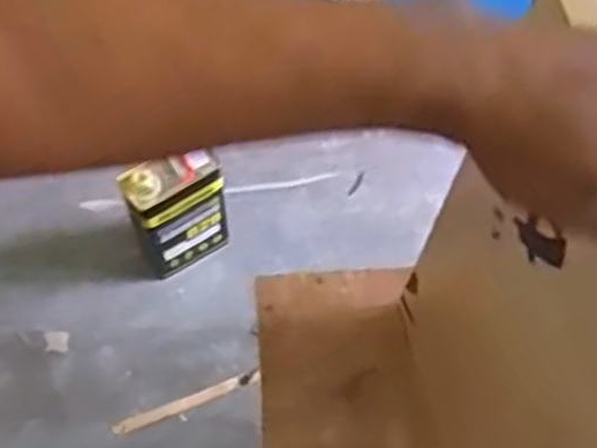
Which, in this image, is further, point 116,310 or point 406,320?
point 116,310

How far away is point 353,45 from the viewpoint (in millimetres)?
351

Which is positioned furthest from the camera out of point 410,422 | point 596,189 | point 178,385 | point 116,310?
point 116,310

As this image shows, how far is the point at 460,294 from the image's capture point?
2.424ft

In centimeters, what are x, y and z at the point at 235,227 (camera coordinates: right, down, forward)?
(-12.7, 0.9, 175.3)

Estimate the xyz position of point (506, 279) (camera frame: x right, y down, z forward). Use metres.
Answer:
(0.172, 0.047, 0.732)

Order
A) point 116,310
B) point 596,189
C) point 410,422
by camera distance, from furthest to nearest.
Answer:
point 116,310 → point 410,422 → point 596,189

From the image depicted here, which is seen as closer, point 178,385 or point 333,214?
point 178,385

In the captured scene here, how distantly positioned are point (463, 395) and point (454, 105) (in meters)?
0.440

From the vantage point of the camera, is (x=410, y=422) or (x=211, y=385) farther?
(x=211, y=385)

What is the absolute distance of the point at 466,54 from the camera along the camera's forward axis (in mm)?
339

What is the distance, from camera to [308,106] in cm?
35.9

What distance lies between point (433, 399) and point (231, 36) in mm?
475

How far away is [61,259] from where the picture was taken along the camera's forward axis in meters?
1.732

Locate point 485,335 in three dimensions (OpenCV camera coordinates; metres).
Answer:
(0.158, 0.095, 0.739)

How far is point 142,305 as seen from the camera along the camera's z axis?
171.6 centimetres

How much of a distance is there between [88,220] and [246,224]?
322mm

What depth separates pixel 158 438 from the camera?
58.95 inches

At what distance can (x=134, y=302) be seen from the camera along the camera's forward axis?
171.2 centimetres

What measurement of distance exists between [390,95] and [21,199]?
61.66 inches

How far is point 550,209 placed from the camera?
1.214 ft

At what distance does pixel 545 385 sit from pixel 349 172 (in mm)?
1111

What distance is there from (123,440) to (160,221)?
396 millimetres
